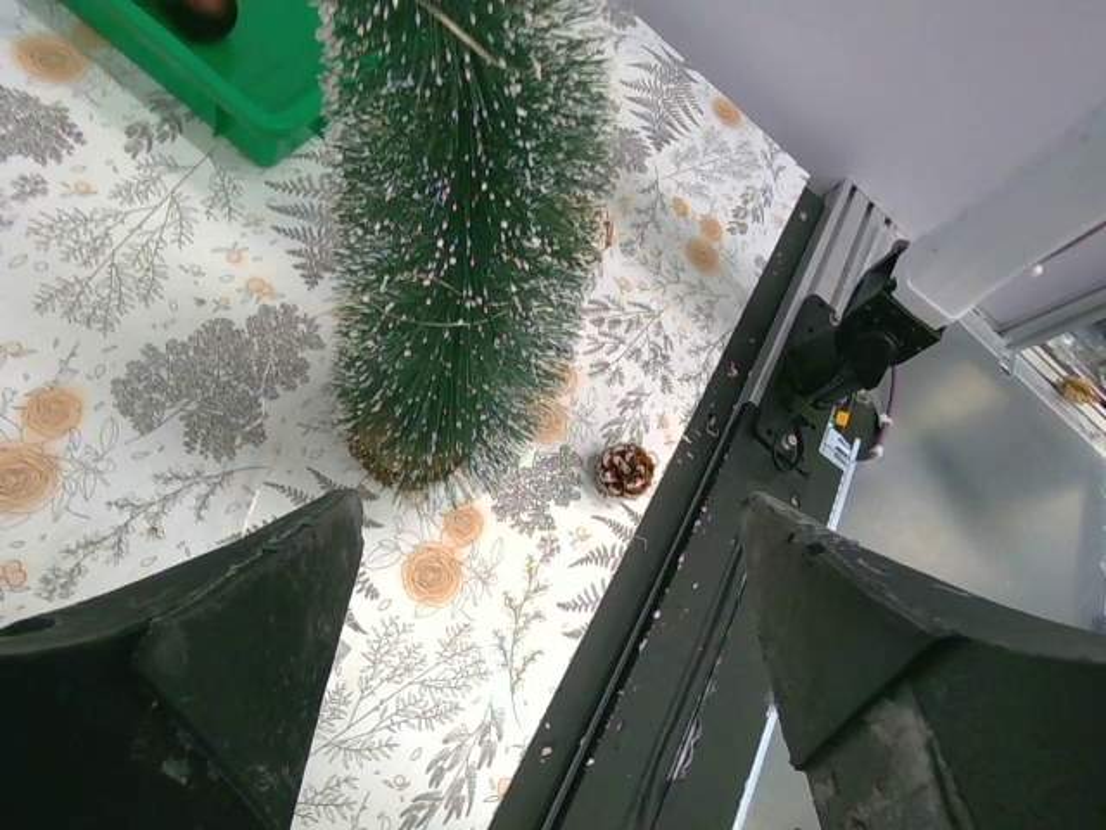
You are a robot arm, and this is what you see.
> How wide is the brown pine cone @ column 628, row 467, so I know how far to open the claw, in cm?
4
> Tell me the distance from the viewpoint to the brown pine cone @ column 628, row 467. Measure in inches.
19
